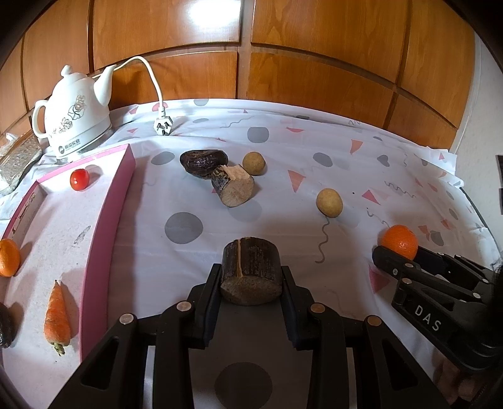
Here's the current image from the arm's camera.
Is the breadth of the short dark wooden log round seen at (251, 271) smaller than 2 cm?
No.
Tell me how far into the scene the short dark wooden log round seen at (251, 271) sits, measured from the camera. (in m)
0.092 m.
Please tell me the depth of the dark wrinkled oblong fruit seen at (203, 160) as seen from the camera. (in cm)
17.4 cm.
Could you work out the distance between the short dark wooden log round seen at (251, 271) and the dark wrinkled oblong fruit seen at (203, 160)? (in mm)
124 mm.
